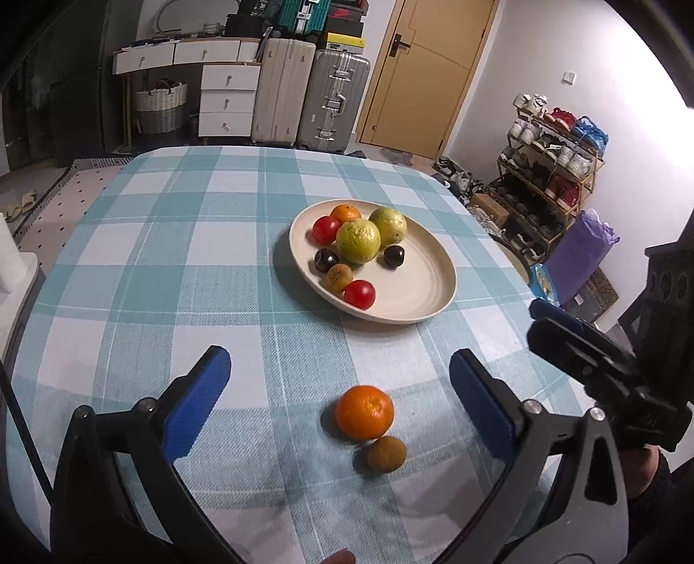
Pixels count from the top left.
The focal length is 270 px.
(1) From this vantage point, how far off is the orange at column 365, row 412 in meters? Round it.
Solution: 0.16
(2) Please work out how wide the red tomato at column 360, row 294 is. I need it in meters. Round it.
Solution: 0.03
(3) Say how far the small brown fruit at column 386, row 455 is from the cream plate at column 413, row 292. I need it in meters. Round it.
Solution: 0.18
